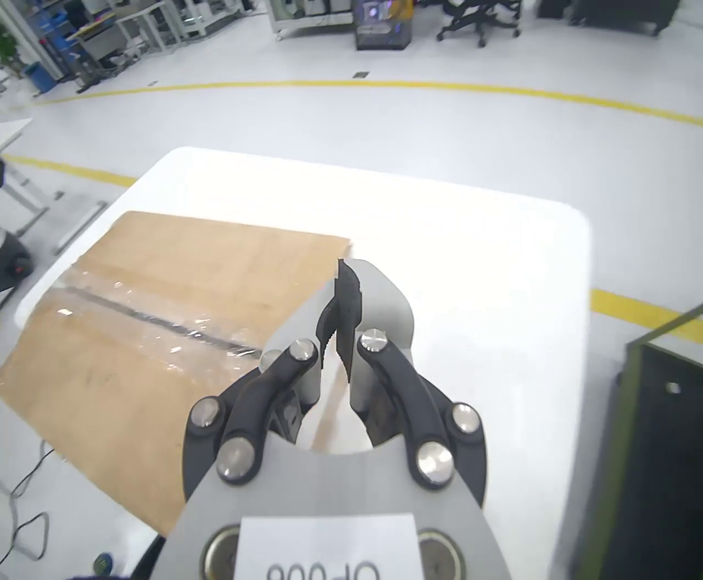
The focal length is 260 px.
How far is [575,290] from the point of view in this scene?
324 mm

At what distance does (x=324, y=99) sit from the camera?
77.22 inches

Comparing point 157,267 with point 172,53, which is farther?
point 172,53

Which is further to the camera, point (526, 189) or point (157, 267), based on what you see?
point (526, 189)

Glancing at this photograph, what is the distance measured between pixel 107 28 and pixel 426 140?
203.42 inches

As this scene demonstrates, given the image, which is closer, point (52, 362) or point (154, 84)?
point (52, 362)

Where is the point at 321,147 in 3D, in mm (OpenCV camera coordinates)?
(-110, -846, 1653)

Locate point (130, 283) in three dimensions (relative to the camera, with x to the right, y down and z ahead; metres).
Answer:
(-0.208, 0.003, 0.259)

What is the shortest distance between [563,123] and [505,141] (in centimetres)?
38.9

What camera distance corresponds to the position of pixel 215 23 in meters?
3.727

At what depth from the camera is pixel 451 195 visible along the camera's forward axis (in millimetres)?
452

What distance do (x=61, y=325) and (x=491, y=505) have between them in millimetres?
462

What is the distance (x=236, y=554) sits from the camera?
4.6 centimetres

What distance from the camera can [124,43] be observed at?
11.885 feet

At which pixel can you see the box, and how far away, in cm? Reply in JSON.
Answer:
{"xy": [166, 308], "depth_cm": 23.4}

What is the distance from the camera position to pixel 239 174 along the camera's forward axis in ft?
2.007

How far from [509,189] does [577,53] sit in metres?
1.762

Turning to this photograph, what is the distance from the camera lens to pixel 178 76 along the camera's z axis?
2940mm
